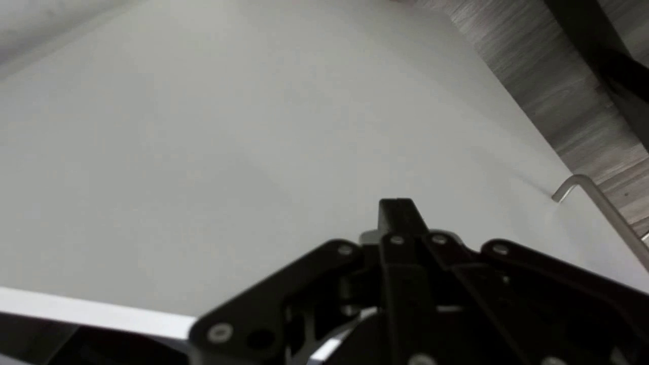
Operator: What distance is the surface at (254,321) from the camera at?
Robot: The depth is 89mm.
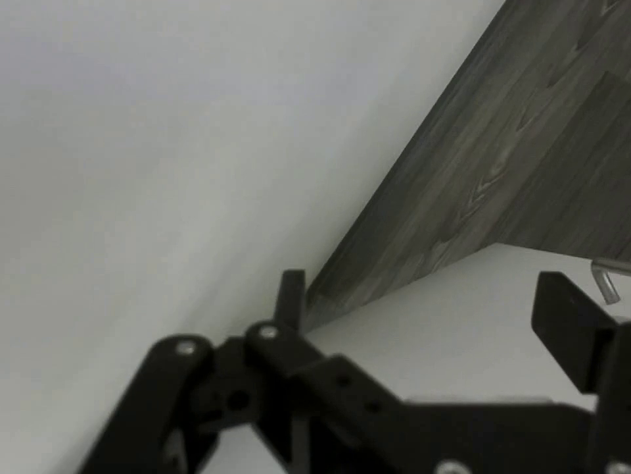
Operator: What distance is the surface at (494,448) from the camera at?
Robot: The depth is 83mm.
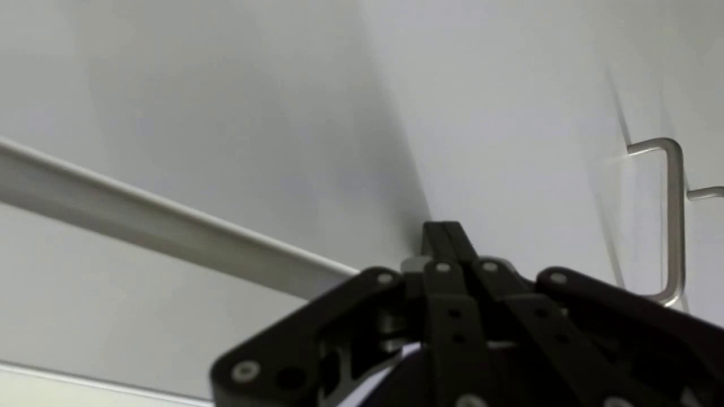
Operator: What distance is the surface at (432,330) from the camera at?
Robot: The depth is 92mm.
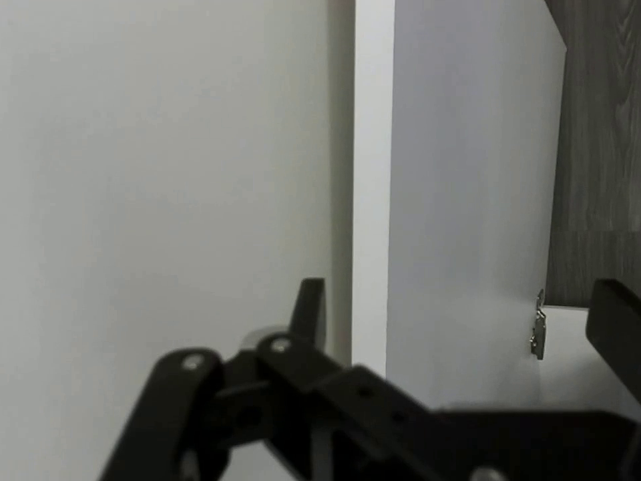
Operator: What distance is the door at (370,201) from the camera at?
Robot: The depth is 223mm.
